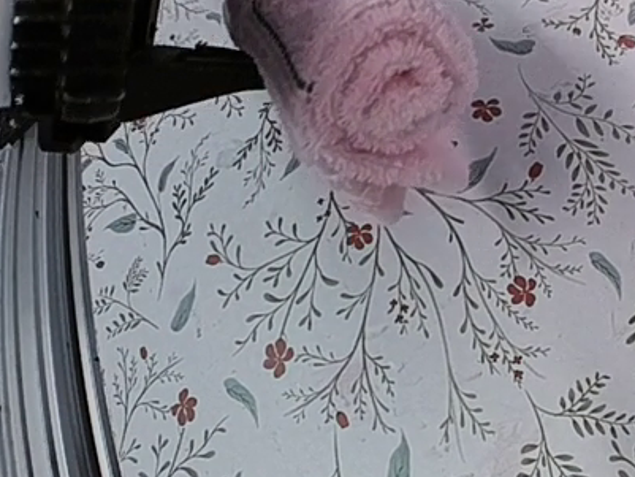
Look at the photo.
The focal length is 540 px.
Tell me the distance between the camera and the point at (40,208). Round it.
43 cm

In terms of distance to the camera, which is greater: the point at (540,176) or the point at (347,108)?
the point at (540,176)

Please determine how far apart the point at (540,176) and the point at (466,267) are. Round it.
6 cm

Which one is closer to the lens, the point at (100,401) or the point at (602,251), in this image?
the point at (602,251)

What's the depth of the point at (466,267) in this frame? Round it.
24 cm

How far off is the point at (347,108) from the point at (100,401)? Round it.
26 cm

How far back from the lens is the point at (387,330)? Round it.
24 cm

